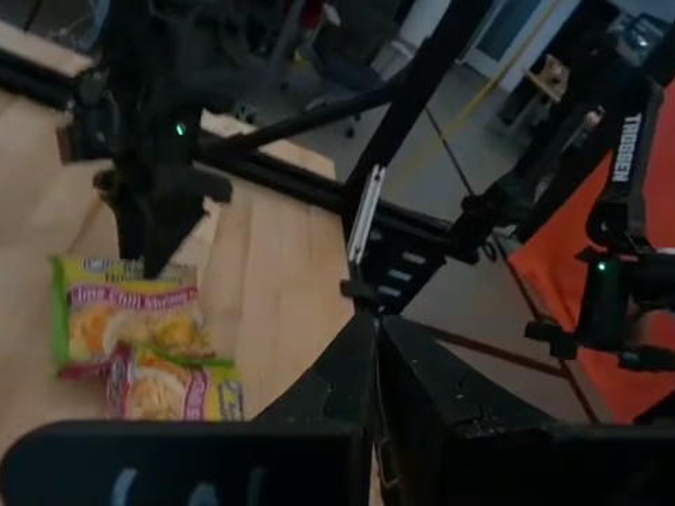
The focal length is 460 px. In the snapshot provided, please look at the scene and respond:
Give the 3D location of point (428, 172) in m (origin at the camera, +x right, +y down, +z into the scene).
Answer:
(0.739, -0.659, 3.720)

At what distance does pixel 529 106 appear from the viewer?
545.2 cm

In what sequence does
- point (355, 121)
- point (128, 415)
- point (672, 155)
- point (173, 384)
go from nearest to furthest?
point (128, 415) → point (173, 384) → point (672, 155) → point (355, 121)

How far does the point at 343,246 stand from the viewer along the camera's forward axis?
2.321 feet

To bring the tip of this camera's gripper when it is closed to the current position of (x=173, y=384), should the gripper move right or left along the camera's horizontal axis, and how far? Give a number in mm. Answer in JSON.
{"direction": "left", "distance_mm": 141}

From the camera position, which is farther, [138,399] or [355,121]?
[355,121]

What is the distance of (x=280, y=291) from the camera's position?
1.861 ft

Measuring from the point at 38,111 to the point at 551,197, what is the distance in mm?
3194

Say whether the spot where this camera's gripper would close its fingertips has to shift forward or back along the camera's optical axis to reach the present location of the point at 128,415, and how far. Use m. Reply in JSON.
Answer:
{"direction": "forward", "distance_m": 0.215}

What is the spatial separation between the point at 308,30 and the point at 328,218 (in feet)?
9.45

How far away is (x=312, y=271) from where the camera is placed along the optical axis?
0.63 m

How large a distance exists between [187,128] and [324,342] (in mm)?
290

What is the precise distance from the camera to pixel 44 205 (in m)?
0.49

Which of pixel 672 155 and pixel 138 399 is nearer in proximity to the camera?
pixel 138 399

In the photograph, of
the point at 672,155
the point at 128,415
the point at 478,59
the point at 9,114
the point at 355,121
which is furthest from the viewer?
the point at 478,59

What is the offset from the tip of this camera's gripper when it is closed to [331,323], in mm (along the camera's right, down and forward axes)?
(-18, 68, 458)

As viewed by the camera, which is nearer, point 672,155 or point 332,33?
point 672,155

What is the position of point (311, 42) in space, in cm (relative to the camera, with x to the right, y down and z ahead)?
(-18.7, -150.3, 325.9)

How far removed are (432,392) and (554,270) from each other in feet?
11.01

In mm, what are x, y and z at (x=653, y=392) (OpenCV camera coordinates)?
(1594, 707, 2264)

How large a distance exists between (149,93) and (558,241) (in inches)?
126.69

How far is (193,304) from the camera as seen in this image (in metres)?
0.44

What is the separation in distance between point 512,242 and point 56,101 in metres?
3.35

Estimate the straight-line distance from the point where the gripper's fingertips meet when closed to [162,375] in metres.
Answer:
0.30

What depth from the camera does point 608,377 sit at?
2.49m

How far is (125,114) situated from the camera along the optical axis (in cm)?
35.3

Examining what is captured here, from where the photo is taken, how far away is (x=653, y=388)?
226.8cm
